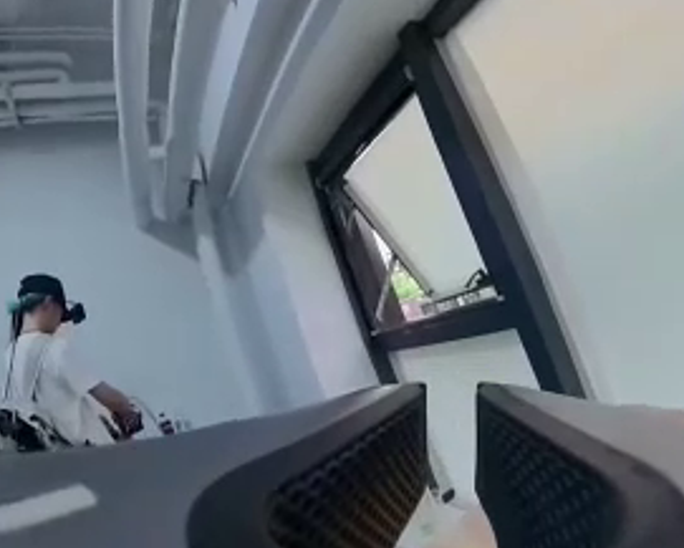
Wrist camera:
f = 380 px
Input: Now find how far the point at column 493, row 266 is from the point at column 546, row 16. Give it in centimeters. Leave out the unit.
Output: 66.2
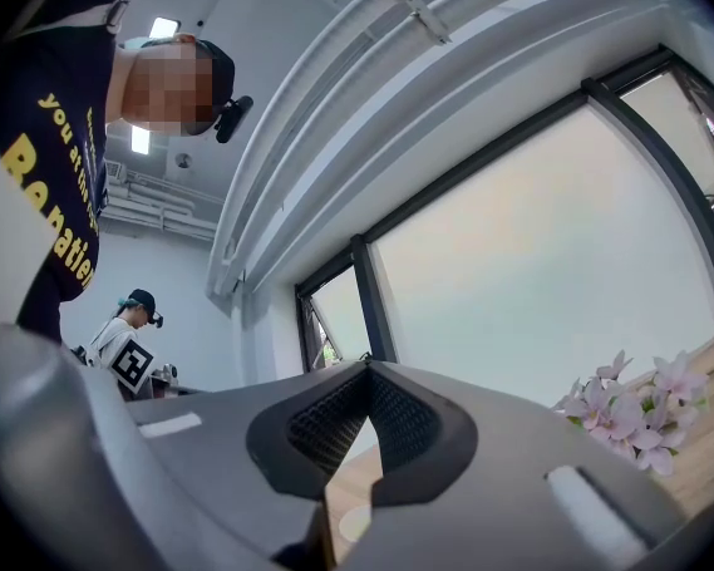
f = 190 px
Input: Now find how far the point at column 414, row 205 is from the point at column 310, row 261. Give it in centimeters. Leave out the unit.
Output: 91.2
